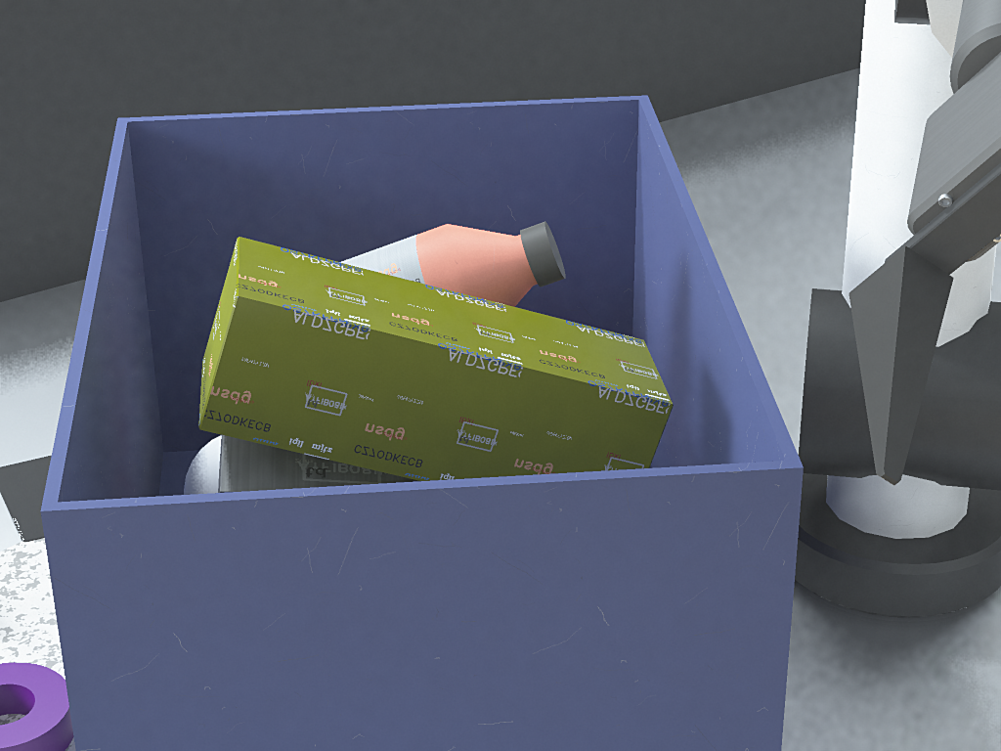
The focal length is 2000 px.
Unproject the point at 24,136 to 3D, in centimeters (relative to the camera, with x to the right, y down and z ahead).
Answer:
(-32.4, -16.3, 136.2)

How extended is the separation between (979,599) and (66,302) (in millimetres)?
672

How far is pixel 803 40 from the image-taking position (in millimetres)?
1731

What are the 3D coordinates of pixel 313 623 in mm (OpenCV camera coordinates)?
(-76, 101, 812)

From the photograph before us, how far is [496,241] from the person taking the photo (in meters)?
0.98

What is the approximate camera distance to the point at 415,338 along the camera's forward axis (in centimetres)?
87.4

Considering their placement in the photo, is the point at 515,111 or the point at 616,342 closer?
the point at 616,342

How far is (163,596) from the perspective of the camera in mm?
799

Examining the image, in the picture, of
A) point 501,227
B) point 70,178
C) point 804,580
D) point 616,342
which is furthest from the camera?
point 70,178

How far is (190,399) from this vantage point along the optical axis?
1.21m

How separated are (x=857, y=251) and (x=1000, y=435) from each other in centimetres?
11.9

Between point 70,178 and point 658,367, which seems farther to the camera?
point 70,178

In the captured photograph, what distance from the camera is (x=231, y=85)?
1435mm

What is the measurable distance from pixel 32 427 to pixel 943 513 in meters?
0.56

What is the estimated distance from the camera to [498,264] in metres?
0.98

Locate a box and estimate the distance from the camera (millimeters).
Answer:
(419, 375), 880 millimeters

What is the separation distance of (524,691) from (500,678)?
0.01 meters

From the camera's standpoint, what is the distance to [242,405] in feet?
2.87
